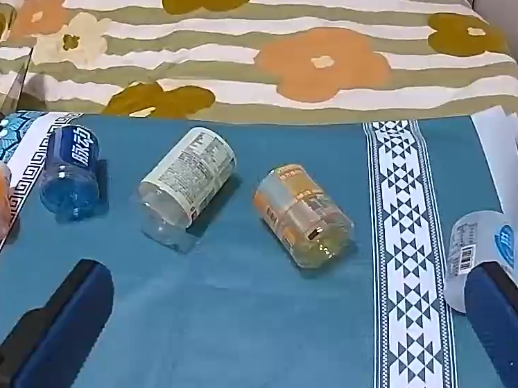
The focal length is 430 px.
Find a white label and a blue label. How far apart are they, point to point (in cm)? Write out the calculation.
White label: at (197, 165), depth: about 39.4 cm
Blue label: at (505, 237), depth: about 32.2 cm
Offset in the image plane: about 27.6 cm
Depth offset = 39.4 - 32.2 = 7.2 cm
Straight-line distance = sqrt(offset in the image plane^2 + depth offset^2) = sqrt(27.6^2 + 7.2^2) = 28.5 cm
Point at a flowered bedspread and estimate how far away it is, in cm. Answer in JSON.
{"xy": [289, 43], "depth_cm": 98.1}
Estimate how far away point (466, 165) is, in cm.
46.2
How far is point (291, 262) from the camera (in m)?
0.384
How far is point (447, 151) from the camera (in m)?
0.481
